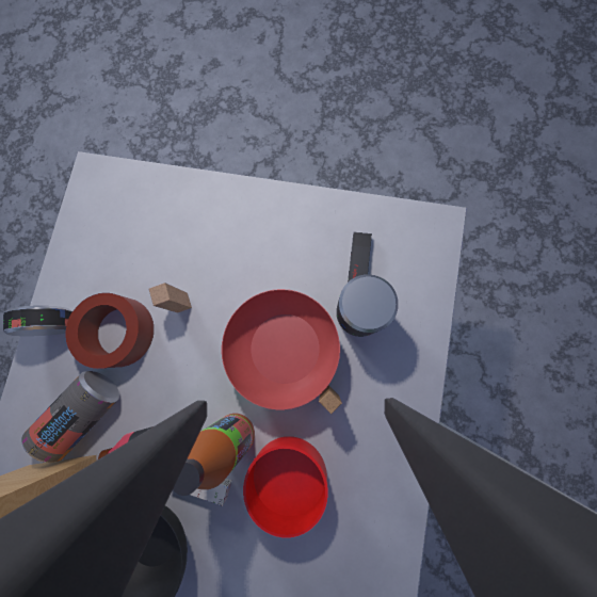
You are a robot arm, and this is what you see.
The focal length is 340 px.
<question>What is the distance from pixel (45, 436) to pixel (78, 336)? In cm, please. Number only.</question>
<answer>14.2</answer>
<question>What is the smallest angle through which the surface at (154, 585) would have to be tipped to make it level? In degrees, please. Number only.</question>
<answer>53</answer>
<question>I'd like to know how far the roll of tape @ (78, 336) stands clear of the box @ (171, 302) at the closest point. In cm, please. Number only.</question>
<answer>4.2</answer>
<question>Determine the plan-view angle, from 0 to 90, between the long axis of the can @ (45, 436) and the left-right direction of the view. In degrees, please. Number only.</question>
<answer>48</answer>
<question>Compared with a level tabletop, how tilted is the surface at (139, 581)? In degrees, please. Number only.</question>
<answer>51</answer>
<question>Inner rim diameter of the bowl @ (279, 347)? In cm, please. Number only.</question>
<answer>16.2</answer>
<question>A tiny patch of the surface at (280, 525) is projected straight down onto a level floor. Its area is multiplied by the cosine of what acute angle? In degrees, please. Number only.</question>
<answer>90</answer>
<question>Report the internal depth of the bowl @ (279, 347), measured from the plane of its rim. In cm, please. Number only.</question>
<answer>6.1</answer>
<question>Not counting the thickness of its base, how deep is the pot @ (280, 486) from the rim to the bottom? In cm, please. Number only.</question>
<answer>5.1</answer>
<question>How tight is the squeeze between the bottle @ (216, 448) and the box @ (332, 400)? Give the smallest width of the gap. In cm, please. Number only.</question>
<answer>11.2</answer>
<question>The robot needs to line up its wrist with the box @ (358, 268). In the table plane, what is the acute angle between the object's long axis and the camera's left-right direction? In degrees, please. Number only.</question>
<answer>82</answer>
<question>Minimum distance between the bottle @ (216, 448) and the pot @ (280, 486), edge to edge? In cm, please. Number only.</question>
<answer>1.4</answer>
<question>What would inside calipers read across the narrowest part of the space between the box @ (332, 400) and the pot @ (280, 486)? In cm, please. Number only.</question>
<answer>6.3</answer>
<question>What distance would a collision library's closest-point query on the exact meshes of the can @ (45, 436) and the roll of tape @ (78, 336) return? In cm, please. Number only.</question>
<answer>0.9</answer>
